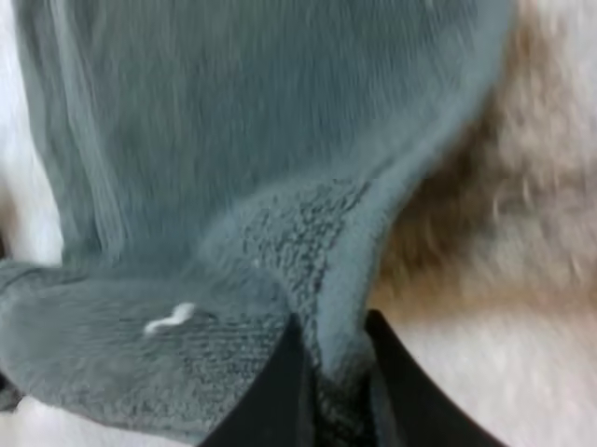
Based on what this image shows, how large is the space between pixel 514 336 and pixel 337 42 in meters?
0.118

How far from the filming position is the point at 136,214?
295mm

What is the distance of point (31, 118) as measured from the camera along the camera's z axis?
0.358 metres

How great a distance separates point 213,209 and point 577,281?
156mm

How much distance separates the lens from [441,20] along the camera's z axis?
179mm

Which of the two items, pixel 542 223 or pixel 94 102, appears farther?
pixel 94 102

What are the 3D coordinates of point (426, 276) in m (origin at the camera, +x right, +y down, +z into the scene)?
(0.042, 0.015, 0.197)

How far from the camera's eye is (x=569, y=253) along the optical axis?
166mm

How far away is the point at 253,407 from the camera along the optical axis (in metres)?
0.080

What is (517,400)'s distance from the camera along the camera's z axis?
18.2 centimetres

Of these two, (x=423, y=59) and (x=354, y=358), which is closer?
(x=354, y=358)

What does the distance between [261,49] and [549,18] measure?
0.360 ft

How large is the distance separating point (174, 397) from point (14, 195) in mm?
272

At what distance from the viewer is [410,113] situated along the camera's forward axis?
0.190m

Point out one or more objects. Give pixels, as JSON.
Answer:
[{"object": "towel", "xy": [261, 307]}]

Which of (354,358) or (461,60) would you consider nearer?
(354,358)

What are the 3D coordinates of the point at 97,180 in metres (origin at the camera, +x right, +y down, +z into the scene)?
(-0.114, -0.029, 0.315)

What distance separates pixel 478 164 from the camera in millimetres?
180
